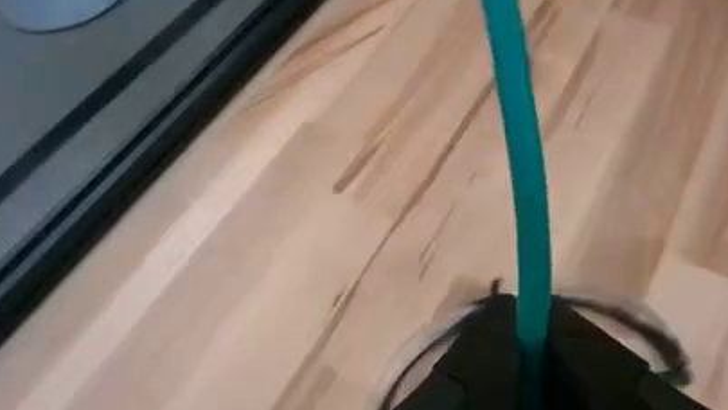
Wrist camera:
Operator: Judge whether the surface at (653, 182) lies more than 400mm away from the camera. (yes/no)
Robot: no
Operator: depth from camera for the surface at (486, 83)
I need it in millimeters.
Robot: 356
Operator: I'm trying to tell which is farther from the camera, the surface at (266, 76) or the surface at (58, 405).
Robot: surface at (266, 76)
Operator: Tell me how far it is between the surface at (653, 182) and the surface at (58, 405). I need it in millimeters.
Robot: 315
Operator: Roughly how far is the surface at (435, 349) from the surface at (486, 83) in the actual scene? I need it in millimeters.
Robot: 173
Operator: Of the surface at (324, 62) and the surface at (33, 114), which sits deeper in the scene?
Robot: surface at (33, 114)
